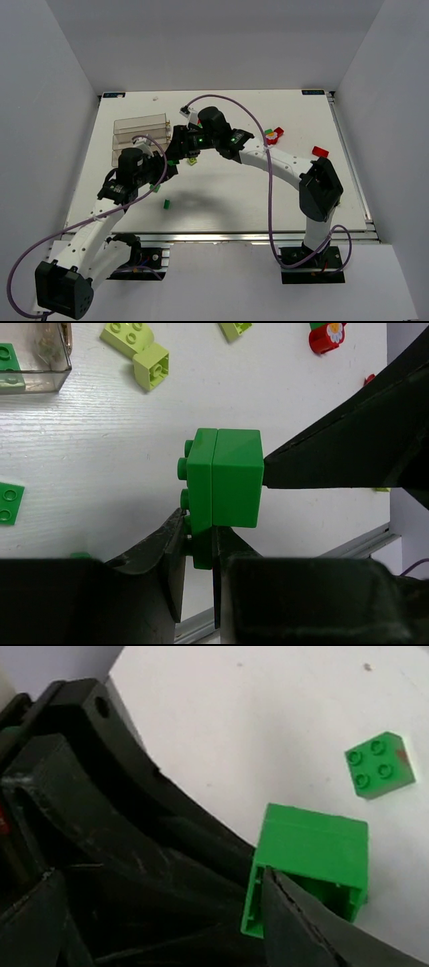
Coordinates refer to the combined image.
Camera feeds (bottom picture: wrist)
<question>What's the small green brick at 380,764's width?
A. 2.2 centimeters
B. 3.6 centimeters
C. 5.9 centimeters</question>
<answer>B. 3.6 centimeters</answer>
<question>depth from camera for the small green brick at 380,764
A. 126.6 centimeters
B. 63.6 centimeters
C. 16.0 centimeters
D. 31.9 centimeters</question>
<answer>D. 31.9 centimeters</answer>
